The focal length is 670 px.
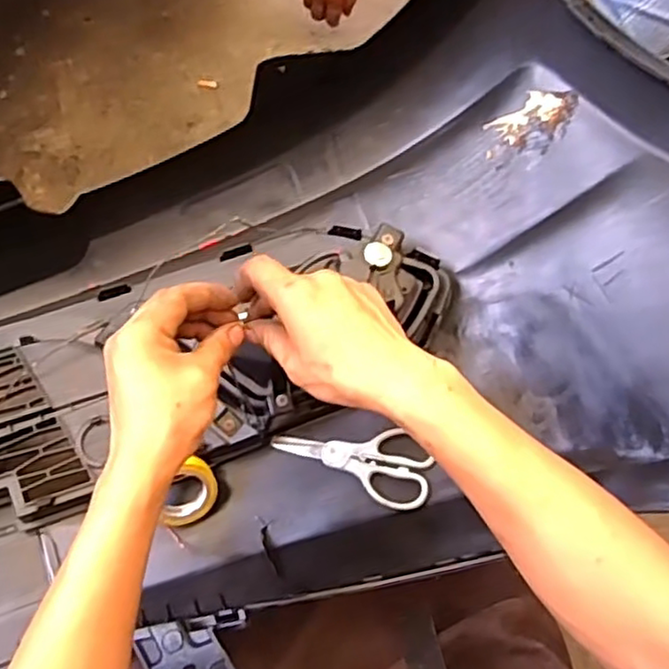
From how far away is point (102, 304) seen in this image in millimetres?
668

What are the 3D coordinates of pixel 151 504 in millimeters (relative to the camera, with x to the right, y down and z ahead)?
(-109, 102, 393)

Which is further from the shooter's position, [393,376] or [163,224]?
[163,224]

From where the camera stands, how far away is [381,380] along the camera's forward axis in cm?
40.6

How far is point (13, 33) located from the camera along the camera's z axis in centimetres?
127.9

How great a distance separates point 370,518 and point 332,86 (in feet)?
1.362

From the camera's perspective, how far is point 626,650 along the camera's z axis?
1.186 ft

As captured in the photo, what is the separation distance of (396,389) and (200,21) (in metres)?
1.131

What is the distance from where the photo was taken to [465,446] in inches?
15.57

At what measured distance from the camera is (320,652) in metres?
0.598

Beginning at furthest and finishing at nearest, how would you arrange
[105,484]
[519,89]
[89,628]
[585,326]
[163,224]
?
[163,224]
[519,89]
[585,326]
[105,484]
[89,628]

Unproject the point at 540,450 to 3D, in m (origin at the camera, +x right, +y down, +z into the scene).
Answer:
(0.123, 0.070, 0.401)

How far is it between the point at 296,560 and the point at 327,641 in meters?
0.096

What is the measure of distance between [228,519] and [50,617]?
278 millimetres

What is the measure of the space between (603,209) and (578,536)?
31.3cm

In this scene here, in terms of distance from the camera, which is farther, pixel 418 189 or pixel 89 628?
pixel 418 189

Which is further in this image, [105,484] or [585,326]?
[585,326]

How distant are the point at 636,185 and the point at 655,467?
8.98 inches

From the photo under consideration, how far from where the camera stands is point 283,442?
2.129 ft

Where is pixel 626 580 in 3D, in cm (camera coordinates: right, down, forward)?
(15.8, 13.3, 35.8)

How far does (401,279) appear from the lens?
1.933 ft

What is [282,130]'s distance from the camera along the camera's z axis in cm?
69.5

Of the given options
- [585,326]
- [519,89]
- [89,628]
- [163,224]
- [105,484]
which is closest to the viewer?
[89,628]
